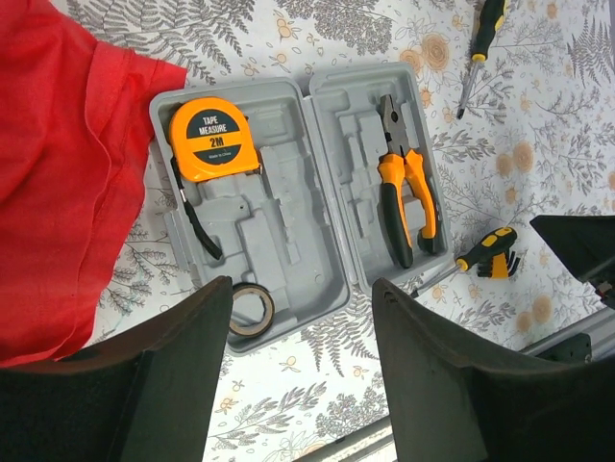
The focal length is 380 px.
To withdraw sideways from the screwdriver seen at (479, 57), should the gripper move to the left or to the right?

left

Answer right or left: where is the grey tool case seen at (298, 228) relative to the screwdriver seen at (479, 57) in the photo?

left

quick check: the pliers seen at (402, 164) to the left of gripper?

No

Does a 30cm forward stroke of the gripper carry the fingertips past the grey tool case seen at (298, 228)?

Yes

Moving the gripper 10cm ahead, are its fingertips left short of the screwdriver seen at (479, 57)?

Yes

